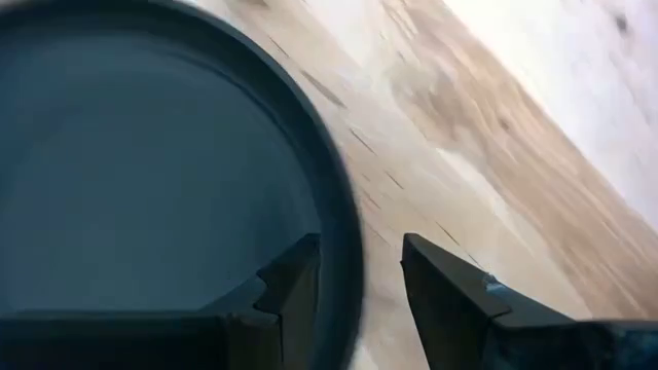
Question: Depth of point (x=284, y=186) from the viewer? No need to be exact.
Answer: 0.15 meters

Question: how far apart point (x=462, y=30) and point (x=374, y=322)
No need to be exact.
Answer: 0.14 meters

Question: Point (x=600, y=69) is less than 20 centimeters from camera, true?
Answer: Yes

